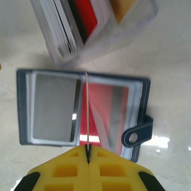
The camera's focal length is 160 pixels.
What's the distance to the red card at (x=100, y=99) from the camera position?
194 millimetres

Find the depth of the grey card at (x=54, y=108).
195 millimetres

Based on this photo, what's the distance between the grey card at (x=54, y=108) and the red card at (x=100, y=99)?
58 millimetres

